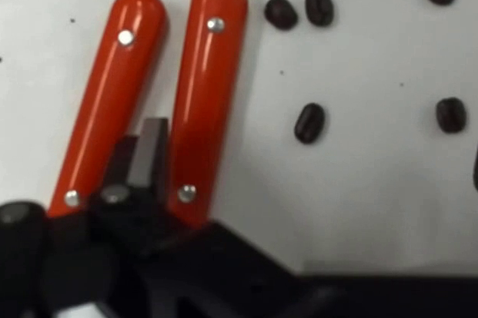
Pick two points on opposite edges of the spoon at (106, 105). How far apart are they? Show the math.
Real size ≈ 1.6 cm
Opposite edges: (83, 98), (134, 114)
Size in the image = √((134 - 83)² + (114 - 98)²) = 53 px
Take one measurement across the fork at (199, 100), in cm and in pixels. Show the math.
Real size ≈ 1.7 cm
Opposite edges: (175, 96), (231, 105)
Size in the image = √((231 - 175)² + (105 - 96)²) = 57 px
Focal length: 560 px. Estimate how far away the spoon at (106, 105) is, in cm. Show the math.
Distance = focal length × real size / size in the image = 560 × 1.6 / 53 = 16.9 cm
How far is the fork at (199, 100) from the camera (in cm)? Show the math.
Distance = focal length × real size / size in the image = 560 × 1.7 / 57 = 16.7 cm
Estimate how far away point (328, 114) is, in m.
0.171
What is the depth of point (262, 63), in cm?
17.4
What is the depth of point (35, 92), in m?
0.180
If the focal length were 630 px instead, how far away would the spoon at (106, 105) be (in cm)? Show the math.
Distance = focal length × real size / size in the image = 630 × 1.6 / 53 = 19.0 cm
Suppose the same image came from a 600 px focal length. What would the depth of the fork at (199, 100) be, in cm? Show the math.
Distance = focal length × real size / size in the image = 600 × 1.7 / 57 = 17.9 cm
